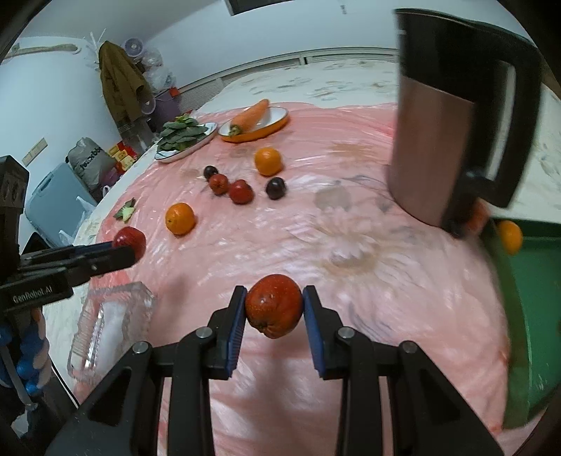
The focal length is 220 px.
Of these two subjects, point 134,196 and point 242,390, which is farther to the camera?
point 134,196

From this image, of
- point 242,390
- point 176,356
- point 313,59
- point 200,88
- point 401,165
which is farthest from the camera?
point 200,88

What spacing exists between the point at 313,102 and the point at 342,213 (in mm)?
425

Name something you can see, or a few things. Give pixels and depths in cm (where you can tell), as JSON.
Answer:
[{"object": "clear glass dish", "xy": [105, 326]}, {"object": "red-orange apple-like fruit", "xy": [274, 304], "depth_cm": 10.0}, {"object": "green tray", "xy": [526, 315]}]

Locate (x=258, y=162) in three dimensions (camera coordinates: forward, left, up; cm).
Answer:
(31.0, 2.3, 11.0)

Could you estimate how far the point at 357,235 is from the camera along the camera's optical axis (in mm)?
207

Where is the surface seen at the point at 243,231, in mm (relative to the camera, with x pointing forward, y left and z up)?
(248, 35, 4)

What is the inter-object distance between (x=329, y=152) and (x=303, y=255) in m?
0.20

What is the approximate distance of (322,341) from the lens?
2.93 inches

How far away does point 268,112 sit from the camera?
1.568 ft

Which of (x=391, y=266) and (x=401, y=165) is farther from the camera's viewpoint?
(x=401, y=165)

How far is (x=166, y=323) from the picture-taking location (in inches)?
7.56

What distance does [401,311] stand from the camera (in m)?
0.15

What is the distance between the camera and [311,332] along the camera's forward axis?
0.09 m

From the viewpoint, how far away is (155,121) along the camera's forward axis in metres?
1.67

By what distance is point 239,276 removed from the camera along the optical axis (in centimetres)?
20.7

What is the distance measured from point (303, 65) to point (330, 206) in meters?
1.26

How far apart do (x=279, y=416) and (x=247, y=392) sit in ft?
0.10
